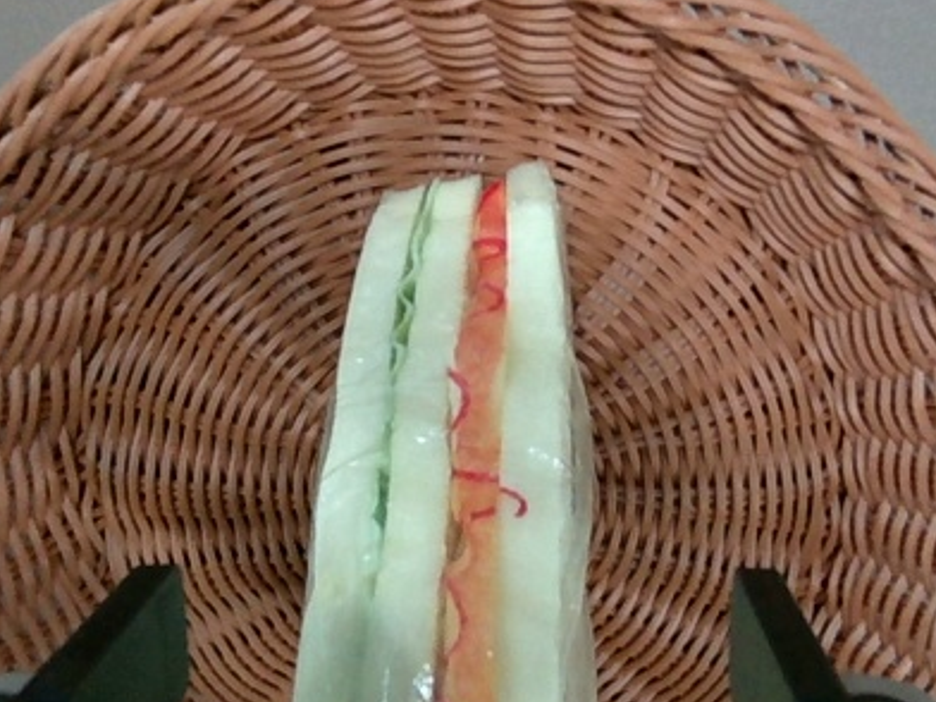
**How far is the reddish-brown wicker basket at [77, 299] from the fingertips, broken down into sideways, up-down and forward-back (centimetres)? A rough figure will do.**
left: 11; up: 3; forward: 10

**Work out how much the end effector should move sideways and vertically to point at the sandwich at [457, 488]. Measure in centimetres. A rough figure will do.**
left: 0; up: 1

**Is the gripper going to be short of the sandwich at [457, 488] even after moving 0.9 cm in the direction it points?**
Yes.

